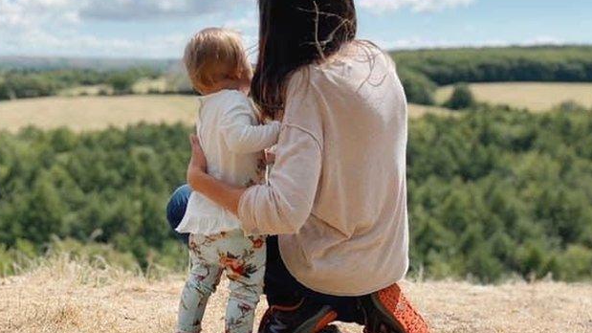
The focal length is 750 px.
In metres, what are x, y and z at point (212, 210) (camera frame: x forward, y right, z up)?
(3.04, -0.34, -0.18)

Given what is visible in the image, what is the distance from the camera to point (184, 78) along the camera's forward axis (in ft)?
10.6

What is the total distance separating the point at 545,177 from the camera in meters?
56.7

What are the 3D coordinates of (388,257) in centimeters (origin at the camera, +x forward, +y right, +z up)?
(321, 40, -39)

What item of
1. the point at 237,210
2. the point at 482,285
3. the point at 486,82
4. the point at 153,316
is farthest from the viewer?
the point at 486,82

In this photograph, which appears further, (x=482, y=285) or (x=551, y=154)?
(x=551, y=154)

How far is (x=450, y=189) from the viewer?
169ft

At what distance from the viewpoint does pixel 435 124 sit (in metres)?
61.6

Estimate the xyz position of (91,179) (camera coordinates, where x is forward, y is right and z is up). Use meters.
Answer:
(52.49, -14.54, -0.92)

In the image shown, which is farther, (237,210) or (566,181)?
(566,181)

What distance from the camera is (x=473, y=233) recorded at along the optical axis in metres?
45.1

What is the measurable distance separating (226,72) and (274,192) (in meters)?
0.56

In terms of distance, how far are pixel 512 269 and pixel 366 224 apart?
141ft

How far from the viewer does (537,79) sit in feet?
253

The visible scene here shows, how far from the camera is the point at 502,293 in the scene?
555 centimetres

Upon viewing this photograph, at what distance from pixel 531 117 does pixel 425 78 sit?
41.3 feet

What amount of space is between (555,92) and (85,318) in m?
71.5

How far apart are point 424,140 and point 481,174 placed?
5302 mm

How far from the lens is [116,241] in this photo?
43201 millimetres

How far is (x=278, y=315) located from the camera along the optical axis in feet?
11.2

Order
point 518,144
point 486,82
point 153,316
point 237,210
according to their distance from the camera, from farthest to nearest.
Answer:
1. point 486,82
2. point 518,144
3. point 153,316
4. point 237,210

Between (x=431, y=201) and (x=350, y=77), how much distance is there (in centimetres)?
4878

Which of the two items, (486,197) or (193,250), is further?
(486,197)
